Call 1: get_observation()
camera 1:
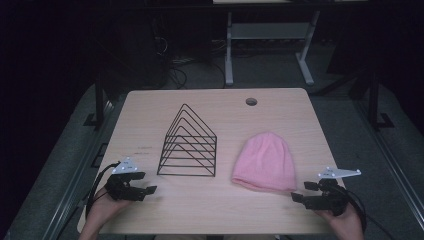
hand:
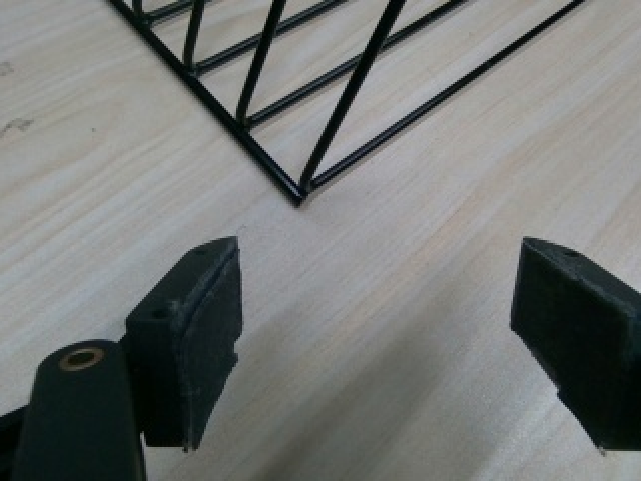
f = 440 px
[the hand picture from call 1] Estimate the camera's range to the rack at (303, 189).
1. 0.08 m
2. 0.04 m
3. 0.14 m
3
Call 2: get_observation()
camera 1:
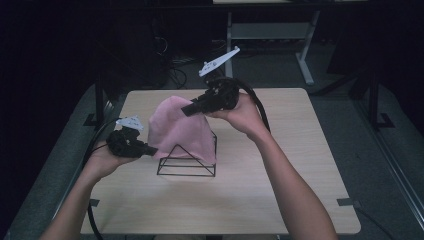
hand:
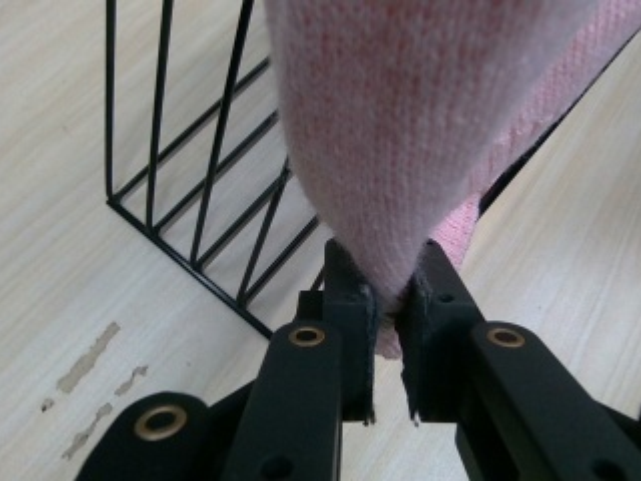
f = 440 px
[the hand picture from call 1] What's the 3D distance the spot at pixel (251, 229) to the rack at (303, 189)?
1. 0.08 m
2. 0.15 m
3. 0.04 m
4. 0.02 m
4
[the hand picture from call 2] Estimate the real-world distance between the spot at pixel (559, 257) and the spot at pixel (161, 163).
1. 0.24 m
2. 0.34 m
1
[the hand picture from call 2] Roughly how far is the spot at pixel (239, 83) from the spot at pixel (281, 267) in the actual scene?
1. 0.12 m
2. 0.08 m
1
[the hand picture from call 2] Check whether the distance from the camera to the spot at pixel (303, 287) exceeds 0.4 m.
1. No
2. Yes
1
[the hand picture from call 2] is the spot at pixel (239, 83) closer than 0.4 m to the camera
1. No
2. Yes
2
